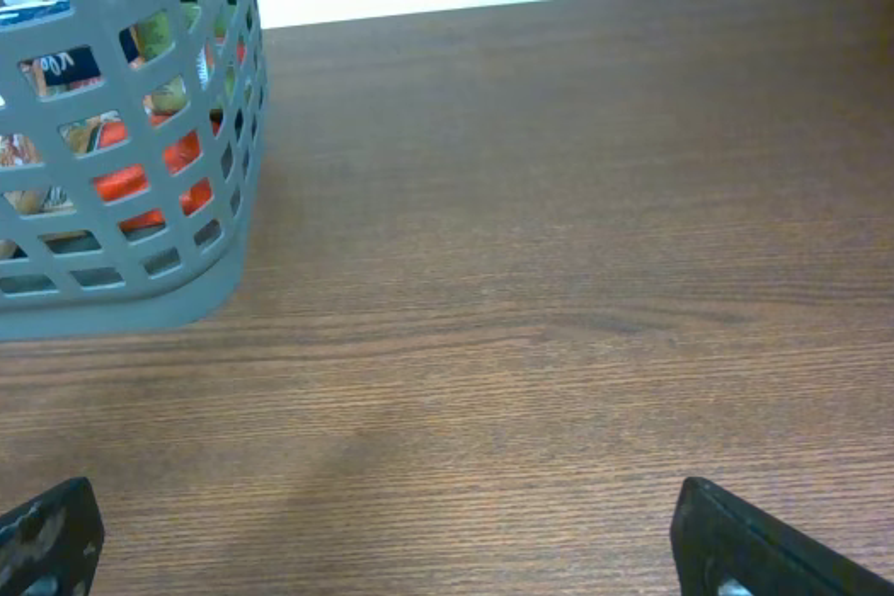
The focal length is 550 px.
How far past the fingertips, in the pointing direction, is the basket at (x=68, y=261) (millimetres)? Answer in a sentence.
For the fingertips to be even with the basket at (x=68, y=261), the arm must advance 155 millimetres.

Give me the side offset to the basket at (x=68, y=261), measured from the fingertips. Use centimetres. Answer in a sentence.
The left-right offset of the basket at (x=68, y=261) with respect to the end effector is 14.3 centimetres to the left.

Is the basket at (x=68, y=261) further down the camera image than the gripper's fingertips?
No.

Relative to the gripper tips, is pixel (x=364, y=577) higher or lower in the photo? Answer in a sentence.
In the photo, pixel (x=364, y=577) appears lower than the gripper tips.

